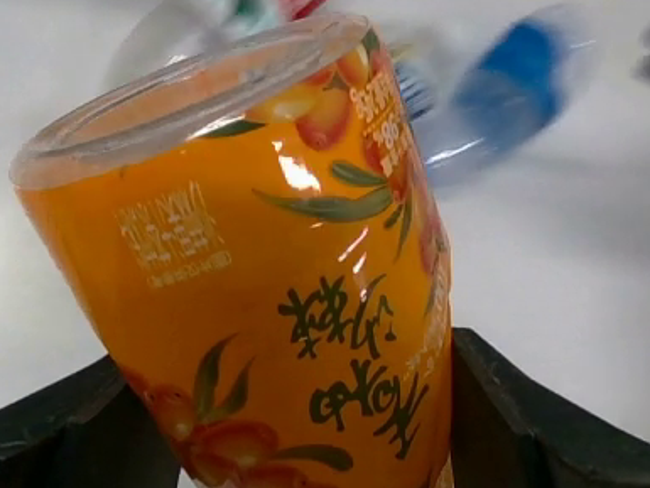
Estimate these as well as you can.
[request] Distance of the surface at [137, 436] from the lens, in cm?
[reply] The surface at [137, 436] sits about 10.7 cm away.
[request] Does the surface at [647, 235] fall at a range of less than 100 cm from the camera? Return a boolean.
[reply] True
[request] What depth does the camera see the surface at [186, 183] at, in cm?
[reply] About 8.1 cm from the camera.
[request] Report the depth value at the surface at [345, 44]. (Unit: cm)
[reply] Close to 9.5 cm.
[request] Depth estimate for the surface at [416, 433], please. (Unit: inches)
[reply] The camera is 4.2 in from the surface at [416, 433].
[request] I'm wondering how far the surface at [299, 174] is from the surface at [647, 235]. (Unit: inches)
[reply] 22.1 in
